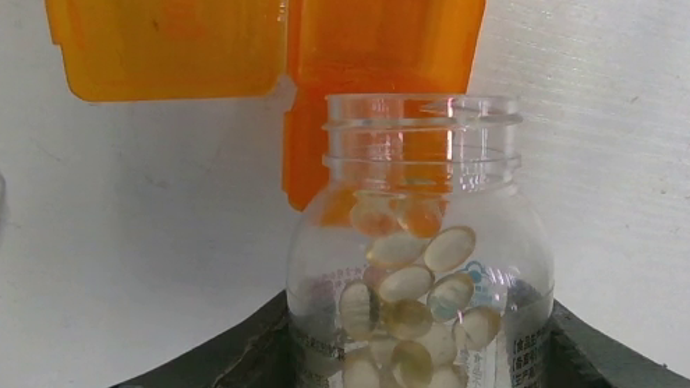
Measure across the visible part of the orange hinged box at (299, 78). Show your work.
Physical size ≈ 7.8 cm
Edge pixels: (64, 64), (465, 89)
Apparent size = sqrt((465 - 64)^2 + (89 - 64)^2) = 402 px
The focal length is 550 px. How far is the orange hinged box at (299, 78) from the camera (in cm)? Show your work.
Depth = focal length * physical size / apparent size = 550 * 7.8 / 402 = 10.7 cm
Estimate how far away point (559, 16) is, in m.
0.14
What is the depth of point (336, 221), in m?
0.10
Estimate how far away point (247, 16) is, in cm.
10.5
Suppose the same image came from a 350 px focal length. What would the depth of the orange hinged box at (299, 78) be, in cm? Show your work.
Depth = focal length * physical size / apparent size = 350 * 7.8 / 402 = 6.8 cm
